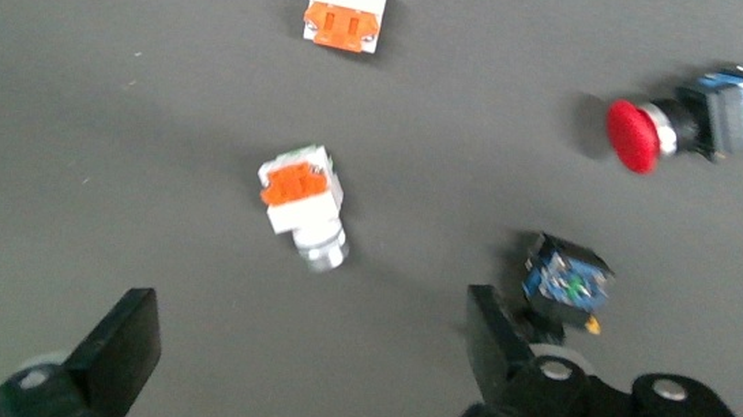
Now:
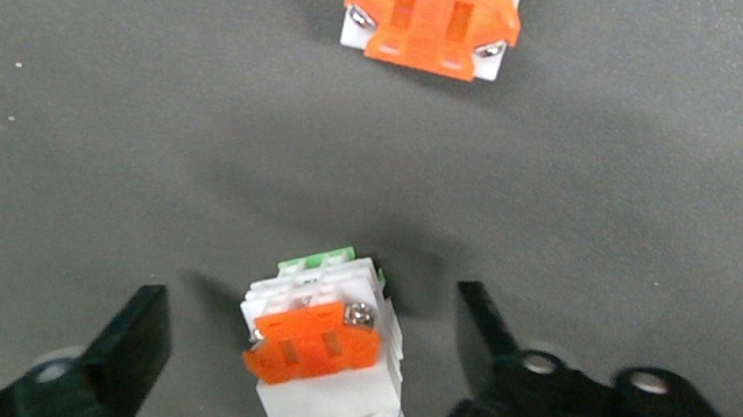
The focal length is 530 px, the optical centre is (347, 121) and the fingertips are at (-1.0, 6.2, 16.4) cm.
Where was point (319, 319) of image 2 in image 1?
[297, 171]
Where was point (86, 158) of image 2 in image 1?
[174, 103]
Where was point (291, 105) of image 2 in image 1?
[281, 70]
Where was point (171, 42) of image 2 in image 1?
[219, 40]
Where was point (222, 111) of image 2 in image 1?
[247, 74]
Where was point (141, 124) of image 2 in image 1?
[204, 83]
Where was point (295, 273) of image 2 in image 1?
[285, 156]
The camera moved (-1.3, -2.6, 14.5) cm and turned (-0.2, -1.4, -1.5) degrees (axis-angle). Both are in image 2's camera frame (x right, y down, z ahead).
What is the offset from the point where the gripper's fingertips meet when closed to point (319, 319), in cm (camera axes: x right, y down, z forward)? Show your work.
In image 1: (297, 171)
Lens distortion: small
Without the rotation = (297, 171) rotated by (0.2, 1.4, 1.5) degrees = (309, 168)
Parallax in y = 168 − 319 = -151 px
Pixels from centre = 168 − 121 = 47 px
Depth = (focal length × move down − pixels from centre × move ahead) / parallax = (530 × (-2.6) − 47 × 14.5) / (-151) = (-1378 − 681.5) / (-151) = -2059.5 / (-151) = 13.6 cm
Right of the camera = (x − centre x) × depth / focal length = (319 − 347) × 13.6 / 530 = -0.7 cm
Down from the camera = (y − centre y) × depth / focal length = (319 − 121) × 13.6 / 530 = 5.1 cm
Offset = (right, down, depth) − fingertips = (-0.7, 5.1, 13.6) − (-1.0, 6.2, 16.4) = (0.3, -1.1, -2.8) cm
Would the fingertips close on that exact spot? maybe
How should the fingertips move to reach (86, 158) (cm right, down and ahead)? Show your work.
In image 1: (174, 103)
Lens distortion: small
Without the rotation = (174, 103) rotated by (0.2, 1.4, 1.5) degrees = (189, 97)
Parallax in x = 189 − 86 = 103 px
Pixels from centre = 189 − 347 = -158 px
Depth = (focal length × move right − pixels from centre × move ahead) / parallax = (530 × (-1.3) − (-158) × 14.5) / 103 = (-689 − (-2291)) / 103 = 1602 / 103 = 15.6 cm
Right of the camera = (x − centre x) × depth / focal length = (86 − 347) × 15.6 / 530 = -7.7 cm
Down from the camera = (y − centre y) × depth / focal length = (158 − 121) × 15.6 / 530 = 1.1 cm
Offset = (right, down, depth) − fingertips = (-7.7, 1.1, 15.6) − (-1.0, 6.2, 16.4) = (-6.7, -5.1, -0.8) cm
Would the fingertips close on that exact spot? no
